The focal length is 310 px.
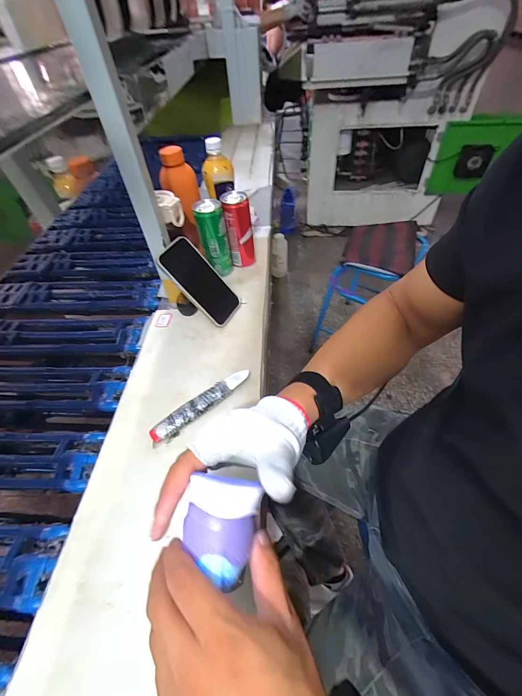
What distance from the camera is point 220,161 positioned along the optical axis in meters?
0.606

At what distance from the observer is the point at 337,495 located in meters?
0.578

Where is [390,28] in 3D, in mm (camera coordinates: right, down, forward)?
(525, -1296, 1249)

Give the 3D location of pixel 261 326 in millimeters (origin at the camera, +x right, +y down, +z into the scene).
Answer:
(0, -40, 564)

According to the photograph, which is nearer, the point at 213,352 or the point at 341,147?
the point at 213,352

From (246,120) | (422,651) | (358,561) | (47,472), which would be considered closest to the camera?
(422,651)

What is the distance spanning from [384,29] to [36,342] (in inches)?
67.96

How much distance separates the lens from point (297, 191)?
7.796 ft

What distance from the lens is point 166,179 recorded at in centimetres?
58.7

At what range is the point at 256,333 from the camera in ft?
1.810

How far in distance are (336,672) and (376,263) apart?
3.235 feet

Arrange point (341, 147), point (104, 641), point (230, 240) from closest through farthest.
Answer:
point (104, 641) < point (230, 240) < point (341, 147)

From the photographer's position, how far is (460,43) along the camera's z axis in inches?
50.08

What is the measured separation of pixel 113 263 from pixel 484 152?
6.129 feet

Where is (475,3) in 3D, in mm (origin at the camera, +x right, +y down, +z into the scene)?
(829, -1335, 1195)

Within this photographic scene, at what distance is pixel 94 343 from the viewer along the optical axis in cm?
66.7

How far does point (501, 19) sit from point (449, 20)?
208 millimetres

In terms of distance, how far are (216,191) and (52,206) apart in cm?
30.1

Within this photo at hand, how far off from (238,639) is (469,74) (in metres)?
2.017

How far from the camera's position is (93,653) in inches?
11.61

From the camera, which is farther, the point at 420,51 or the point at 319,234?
the point at 319,234

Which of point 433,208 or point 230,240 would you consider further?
point 433,208

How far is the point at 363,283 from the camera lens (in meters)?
1.487
